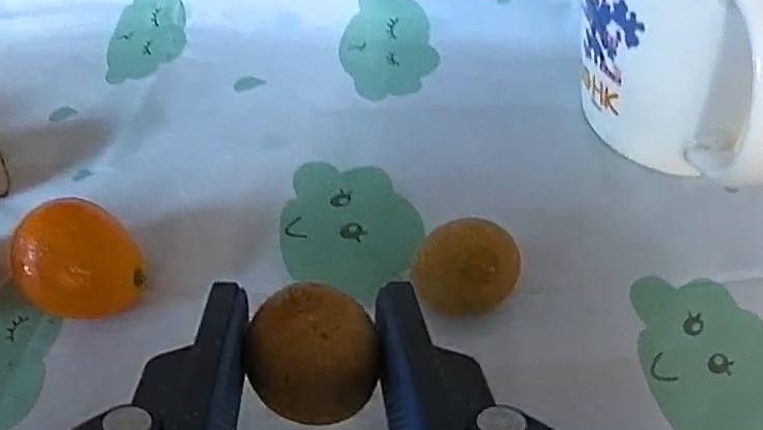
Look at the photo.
Prompt: will need to grip the similar brown fruit at x=465, y=267, how wide is it
Report lengths in inches.
Response: 1.2 inches

Prompt: Of the two, the small round brown fruit at x=315, y=357 and the white printed mug, which is closest to the camera?
Response: The small round brown fruit

